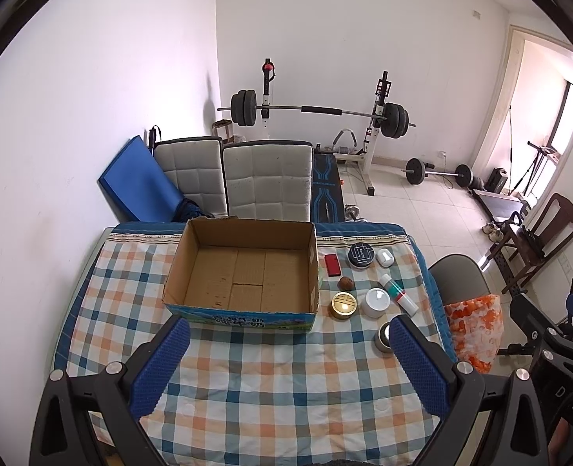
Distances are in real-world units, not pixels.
| the spot at x=244, y=328 → the spot at x=383, y=167 length | 2438 mm |
| the spot at x=300, y=369 → the spot at x=242, y=381 length | 126 mm |
| the spot at x=410, y=339 → the spot at x=464, y=212 length | 2635 mm |
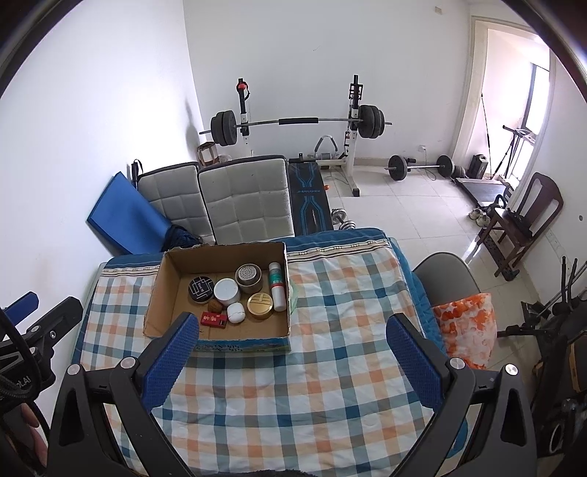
| the spot at x=330, y=123 → the spot at x=296, y=154 length | 484 mm |
| the spot at x=167, y=124 → the spot at x=317, y=216 length | 1300 mm |
| the spot at x=455, y=168 → the spot at x=182, y=212 length | 2931 mm |
